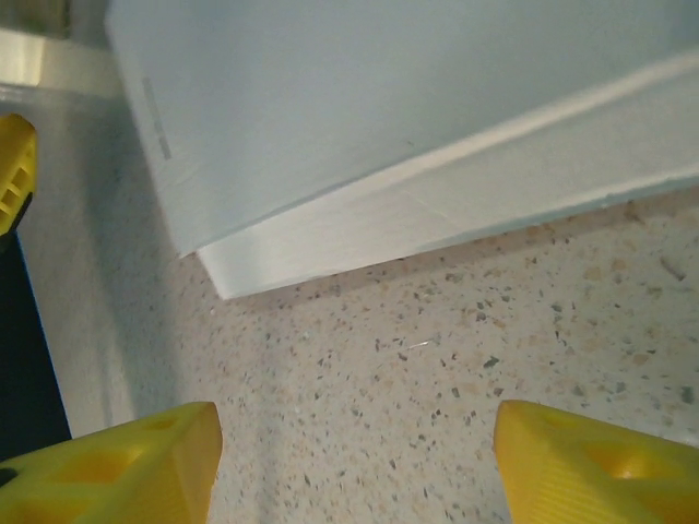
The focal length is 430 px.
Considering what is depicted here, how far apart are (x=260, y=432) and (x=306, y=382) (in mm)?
57

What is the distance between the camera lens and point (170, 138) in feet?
0.649

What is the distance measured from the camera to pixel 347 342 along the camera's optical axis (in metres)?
0.174

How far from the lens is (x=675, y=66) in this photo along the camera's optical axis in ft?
0.300

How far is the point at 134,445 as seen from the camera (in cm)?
7.2

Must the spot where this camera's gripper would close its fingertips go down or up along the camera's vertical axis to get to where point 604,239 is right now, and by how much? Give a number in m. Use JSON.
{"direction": "up", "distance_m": 0.041}

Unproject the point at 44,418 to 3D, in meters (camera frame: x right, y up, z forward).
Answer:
(-0.436, -0.216, 0.601)

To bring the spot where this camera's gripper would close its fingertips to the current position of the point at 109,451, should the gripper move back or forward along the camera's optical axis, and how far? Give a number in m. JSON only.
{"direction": "back", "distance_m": 0.021}

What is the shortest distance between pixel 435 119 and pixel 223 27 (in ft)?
0.311

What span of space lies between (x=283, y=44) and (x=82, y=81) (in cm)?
28.1

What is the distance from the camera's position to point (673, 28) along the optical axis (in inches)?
3.58

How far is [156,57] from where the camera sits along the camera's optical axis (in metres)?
0.191

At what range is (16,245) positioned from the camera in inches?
25.86

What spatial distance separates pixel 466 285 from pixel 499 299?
11 mm

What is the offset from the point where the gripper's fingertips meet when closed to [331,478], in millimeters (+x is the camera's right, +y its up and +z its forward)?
(-10, -62, 101)

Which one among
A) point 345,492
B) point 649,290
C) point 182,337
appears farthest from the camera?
point 182,337

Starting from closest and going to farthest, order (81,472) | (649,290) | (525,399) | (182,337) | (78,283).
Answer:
(81,472) → (649,290) → (525,399) → (182,337) → (78,283)

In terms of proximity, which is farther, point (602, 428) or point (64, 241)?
point (64, 241)

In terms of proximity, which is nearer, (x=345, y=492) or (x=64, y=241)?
(x=345, y=492)

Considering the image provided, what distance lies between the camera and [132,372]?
1.169 feet

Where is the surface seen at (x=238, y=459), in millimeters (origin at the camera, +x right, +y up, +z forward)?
(-67, -114, 252)

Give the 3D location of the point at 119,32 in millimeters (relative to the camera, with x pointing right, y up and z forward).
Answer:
(-113, 115, 207)

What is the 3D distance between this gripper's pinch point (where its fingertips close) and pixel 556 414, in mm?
40

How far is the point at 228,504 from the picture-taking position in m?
0.270

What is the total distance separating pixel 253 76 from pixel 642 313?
144 millimetres

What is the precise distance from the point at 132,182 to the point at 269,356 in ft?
0.573

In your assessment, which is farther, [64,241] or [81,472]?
[64,241]
